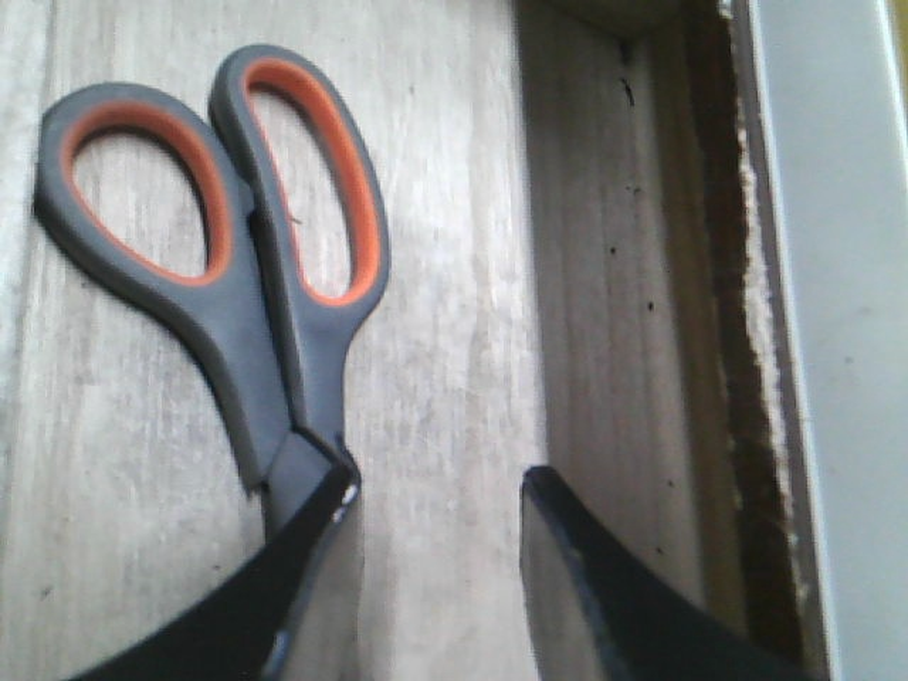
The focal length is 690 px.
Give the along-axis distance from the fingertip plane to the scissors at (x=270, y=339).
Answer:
5.9 centimeters
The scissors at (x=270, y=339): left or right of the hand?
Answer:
left
